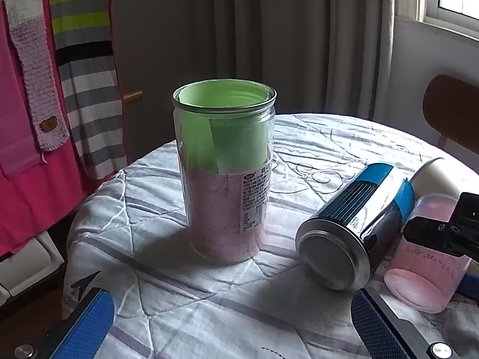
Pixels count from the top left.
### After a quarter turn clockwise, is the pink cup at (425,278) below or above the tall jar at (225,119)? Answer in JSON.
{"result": "below"}

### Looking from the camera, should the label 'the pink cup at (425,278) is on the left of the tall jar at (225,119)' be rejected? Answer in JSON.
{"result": "yes"}

